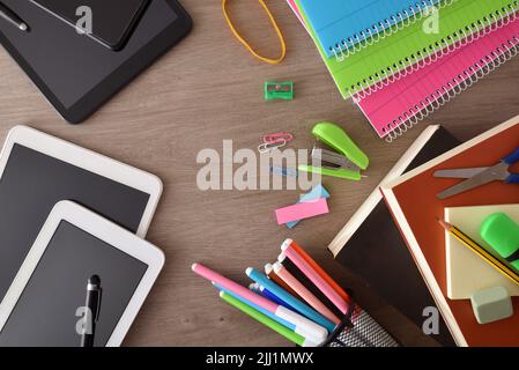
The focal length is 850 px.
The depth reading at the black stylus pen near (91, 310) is 79.7 cm.
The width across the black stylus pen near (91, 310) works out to 1.1 cm.
